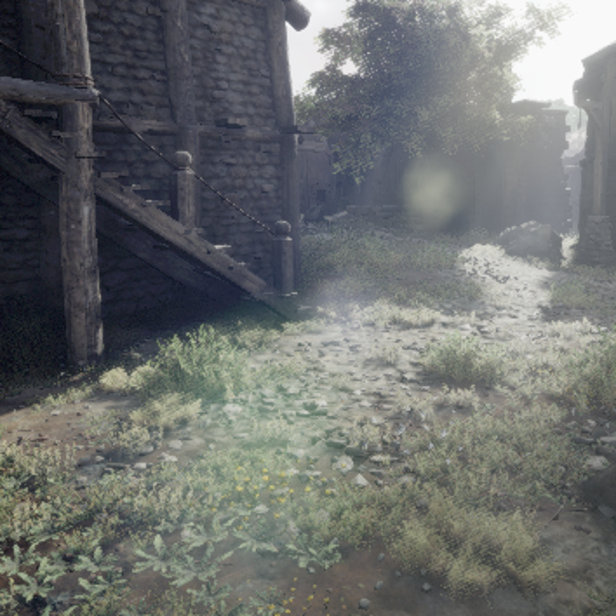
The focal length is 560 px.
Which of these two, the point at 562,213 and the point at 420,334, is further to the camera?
the point at 562,213

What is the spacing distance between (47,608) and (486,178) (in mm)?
31327

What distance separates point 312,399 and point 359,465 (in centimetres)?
172

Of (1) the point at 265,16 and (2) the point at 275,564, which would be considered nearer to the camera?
(2) the point at 275,564

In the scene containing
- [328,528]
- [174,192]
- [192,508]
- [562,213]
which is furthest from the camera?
[562,213]

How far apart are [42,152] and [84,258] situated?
57.7 inches

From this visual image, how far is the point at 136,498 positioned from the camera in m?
4.49

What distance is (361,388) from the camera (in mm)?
7038

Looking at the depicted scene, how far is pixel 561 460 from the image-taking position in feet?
15.9

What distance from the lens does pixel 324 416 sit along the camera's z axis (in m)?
6.30

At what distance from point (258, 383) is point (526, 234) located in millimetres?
13257

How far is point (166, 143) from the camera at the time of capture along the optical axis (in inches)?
428

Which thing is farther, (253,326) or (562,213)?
(562,213)

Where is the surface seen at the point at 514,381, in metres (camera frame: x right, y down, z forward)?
(2.63, 0.93, 6.89)

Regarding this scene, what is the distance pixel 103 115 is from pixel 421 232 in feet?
54.8

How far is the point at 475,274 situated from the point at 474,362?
7.04 metres

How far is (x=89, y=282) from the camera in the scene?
322 inches

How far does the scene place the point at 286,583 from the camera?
377 centimetres

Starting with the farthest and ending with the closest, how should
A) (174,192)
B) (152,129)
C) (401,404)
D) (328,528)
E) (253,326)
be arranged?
(152,129) → (253,326) → (174,192) → (401,404) → (328,528)

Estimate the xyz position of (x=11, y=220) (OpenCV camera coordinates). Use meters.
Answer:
(-4.59, -1.46, 9.55)

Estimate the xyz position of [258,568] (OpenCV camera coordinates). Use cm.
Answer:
(-28, 167, 395)

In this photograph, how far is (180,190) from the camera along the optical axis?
888cm

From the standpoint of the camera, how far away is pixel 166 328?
10.6 meters
